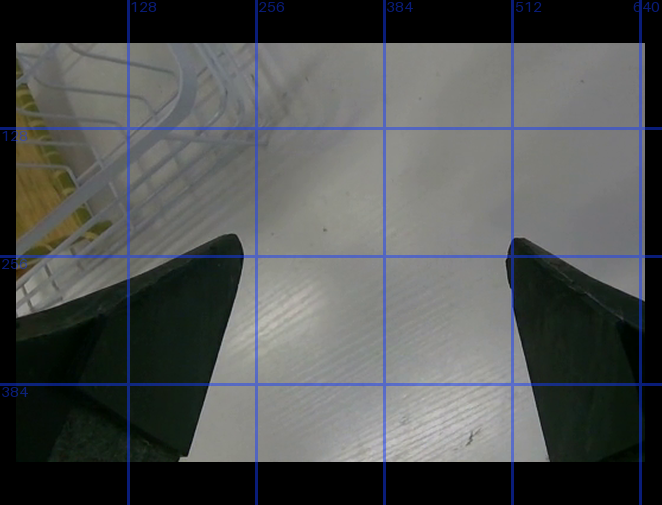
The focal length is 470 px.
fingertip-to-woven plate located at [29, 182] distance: 0.32m
